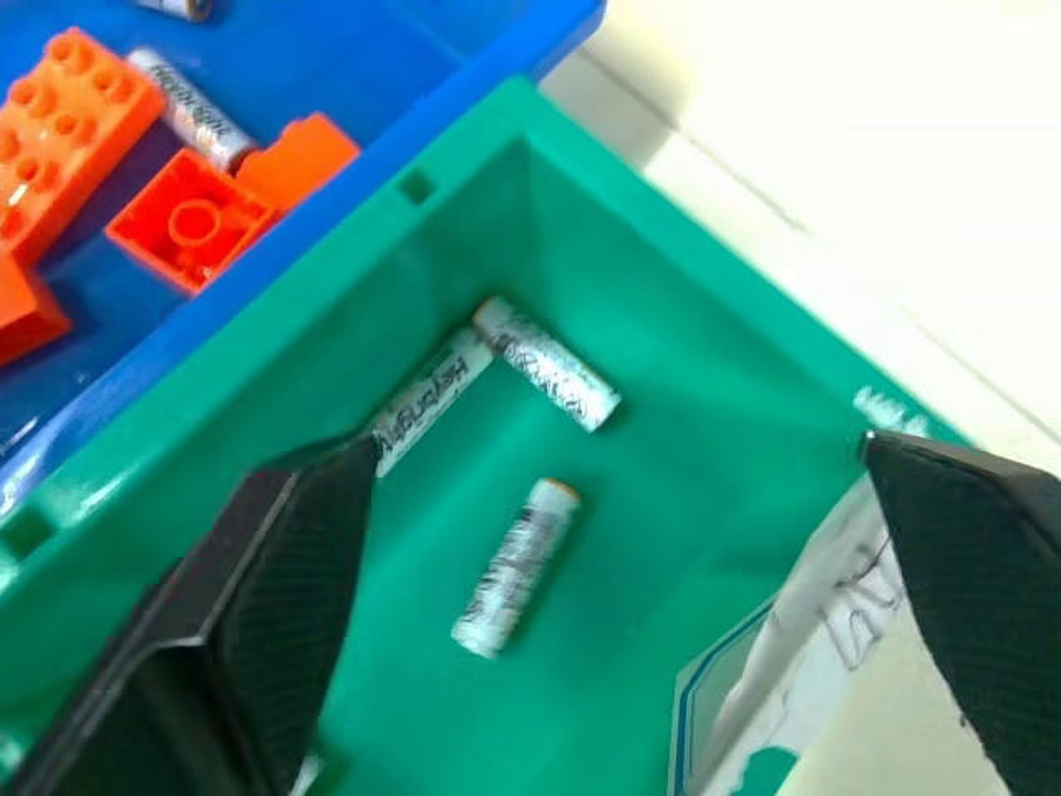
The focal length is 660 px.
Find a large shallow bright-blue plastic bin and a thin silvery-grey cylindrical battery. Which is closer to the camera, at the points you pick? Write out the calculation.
Large shallow bright-blue plastic bin: at (392, 67), depth ≈ 21.6 cm
Thin silvery-grey cylindrical battery: at (196, 120), depth ≈ 19.3 cm
Compare the depths: 19.3 < 21.6
Closer to the camera: thin silvery-grey cylindrical battery
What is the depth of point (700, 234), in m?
0.134
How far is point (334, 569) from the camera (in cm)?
7.8
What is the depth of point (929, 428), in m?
0.123
